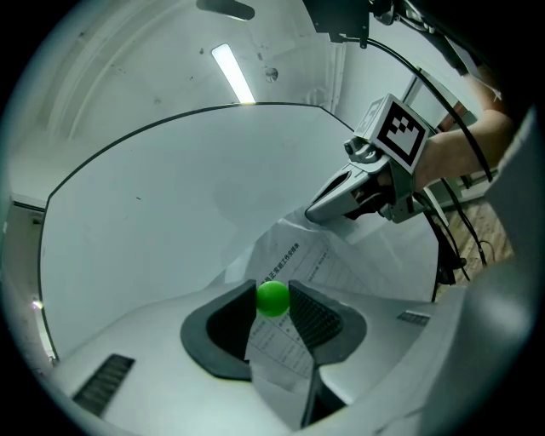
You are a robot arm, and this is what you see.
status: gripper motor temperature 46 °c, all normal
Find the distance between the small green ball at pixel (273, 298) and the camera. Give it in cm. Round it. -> Roughly 10 cm.
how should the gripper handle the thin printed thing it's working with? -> pinch it gently and move slowly so it doesn't crease or tear.
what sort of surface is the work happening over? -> a plain white tabletop
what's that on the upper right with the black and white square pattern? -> it's a marker tag mounted on another gripper device by someone's arm.
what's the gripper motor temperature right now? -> 46 °c
